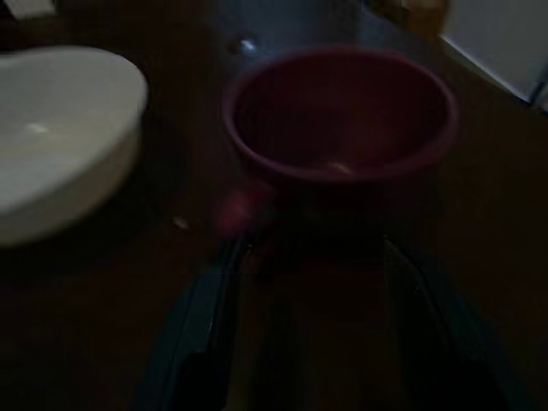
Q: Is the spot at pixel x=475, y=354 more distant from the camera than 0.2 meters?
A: Nope.
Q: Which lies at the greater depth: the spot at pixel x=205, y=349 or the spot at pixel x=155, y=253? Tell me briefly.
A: Looks like the spot at pixel x=155, y=253.
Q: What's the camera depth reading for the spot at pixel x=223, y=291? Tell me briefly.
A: Roughly 0.079 meters.
